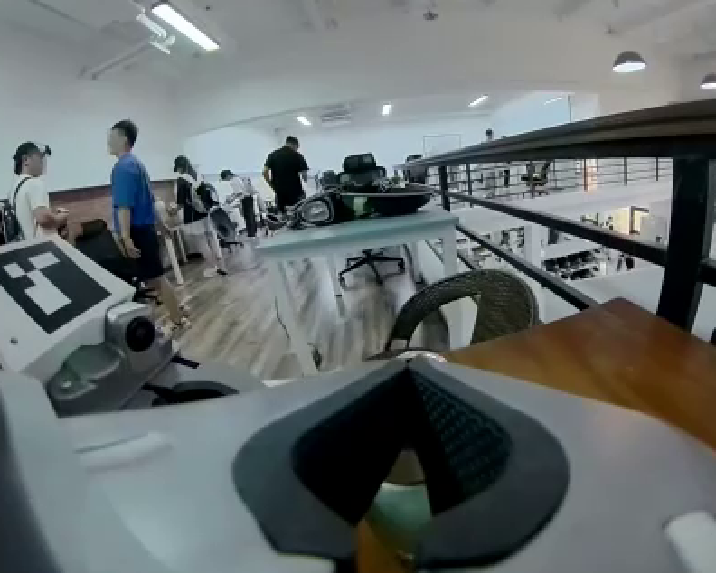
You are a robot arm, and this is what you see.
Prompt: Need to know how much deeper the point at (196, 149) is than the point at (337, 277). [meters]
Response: Measured from the camera, the point at (196, 149) sits behind the point at (337, 277) by 1.72 m.

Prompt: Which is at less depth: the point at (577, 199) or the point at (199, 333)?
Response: In this photo, of the point at (577, 199) and the point at (199, 333), the one closer to the camera is the point at (199, 333).

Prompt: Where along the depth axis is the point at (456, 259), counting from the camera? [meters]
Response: From the look of it, the point at (456, 259) is 1.07 m from the camera.

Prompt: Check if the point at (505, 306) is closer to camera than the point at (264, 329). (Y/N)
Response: Y

